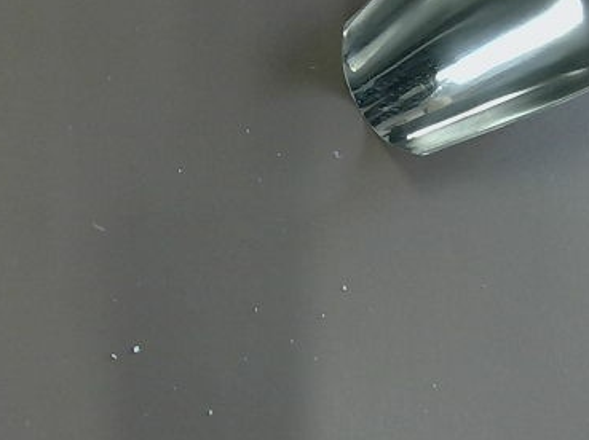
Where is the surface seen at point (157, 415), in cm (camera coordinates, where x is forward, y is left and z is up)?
(36.1, 6.3, -9.1)

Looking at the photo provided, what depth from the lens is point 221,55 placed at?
35.3 cm

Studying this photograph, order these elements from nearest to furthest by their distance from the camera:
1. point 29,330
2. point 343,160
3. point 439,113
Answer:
1. point 439,113
2. point 343,160
3. point 29,330

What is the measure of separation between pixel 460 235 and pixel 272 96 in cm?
11.0

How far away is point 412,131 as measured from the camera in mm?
329

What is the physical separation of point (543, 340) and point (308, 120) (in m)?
0.149

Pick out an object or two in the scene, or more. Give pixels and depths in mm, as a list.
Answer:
- steel scoop (509,10): 306 mm

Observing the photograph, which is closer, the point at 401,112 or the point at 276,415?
the point at 401,112

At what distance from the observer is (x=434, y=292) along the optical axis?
1.122ft

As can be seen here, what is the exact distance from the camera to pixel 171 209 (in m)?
0.358

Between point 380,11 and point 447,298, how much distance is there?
13.5 cm

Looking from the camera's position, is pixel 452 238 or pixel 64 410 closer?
pixel 452 238

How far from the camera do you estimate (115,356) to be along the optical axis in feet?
1.192

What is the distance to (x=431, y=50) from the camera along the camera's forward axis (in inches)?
12.44

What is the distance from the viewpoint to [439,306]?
34.2 centimetres

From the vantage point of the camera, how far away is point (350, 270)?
347 mm

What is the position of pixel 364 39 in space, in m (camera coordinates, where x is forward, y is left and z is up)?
(0.325, -0.031, 0.081)

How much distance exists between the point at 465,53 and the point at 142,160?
0.160m
